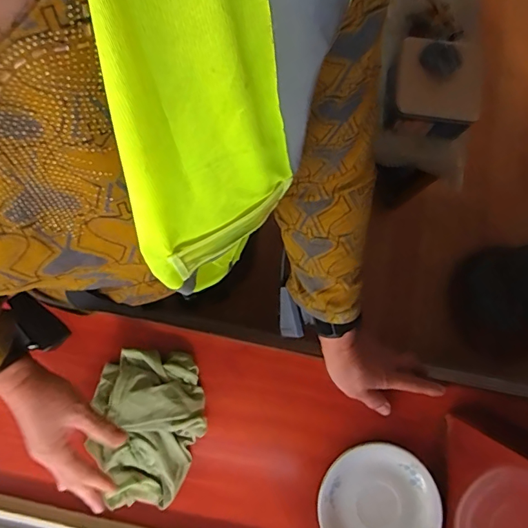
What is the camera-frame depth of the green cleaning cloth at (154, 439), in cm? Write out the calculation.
Edges: (155, 350), (156, 507)
Physical size across the line of sight ≈ 19.3 cm
Apparent size = √((156 − 155)² + (507 − 350)²) = 157 px
Focal length ≈ 440 px
Depth = focal length × physical size / apparent size = 440 × 19.3 / 157 = 54.1 cm
